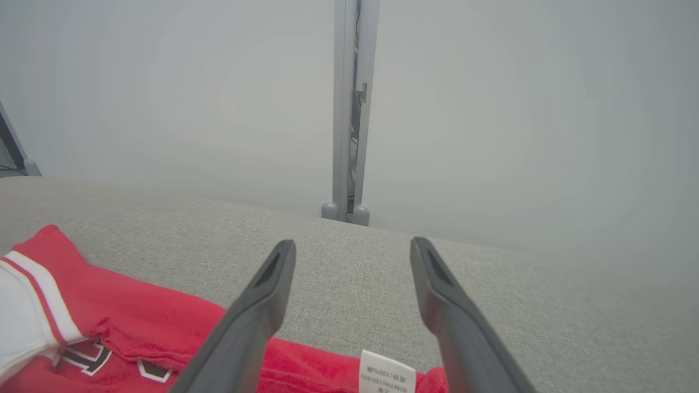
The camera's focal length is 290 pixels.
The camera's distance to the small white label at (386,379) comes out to one hundred twenty millimetres.
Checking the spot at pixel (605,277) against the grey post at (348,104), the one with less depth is the spot at pixel (605,277).
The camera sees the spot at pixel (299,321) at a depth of two hundred eighteen millimetres.
